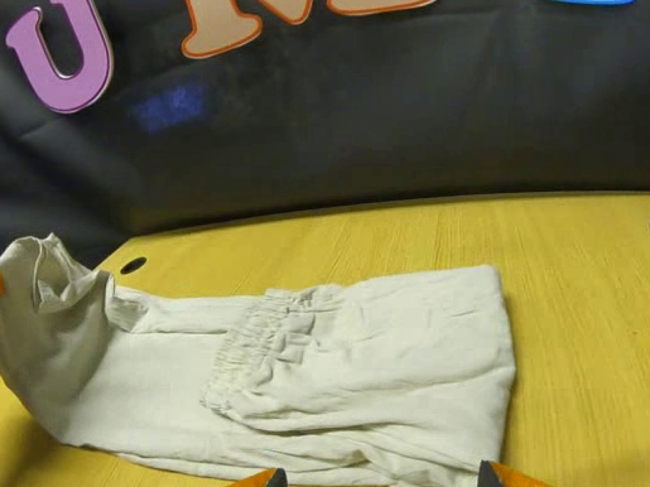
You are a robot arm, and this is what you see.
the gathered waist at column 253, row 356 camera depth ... 32.8 centimeters.
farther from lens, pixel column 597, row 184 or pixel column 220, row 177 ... Pixel column 220, row 177.
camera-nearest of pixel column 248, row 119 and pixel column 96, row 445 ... Pixel column 96, row 445.
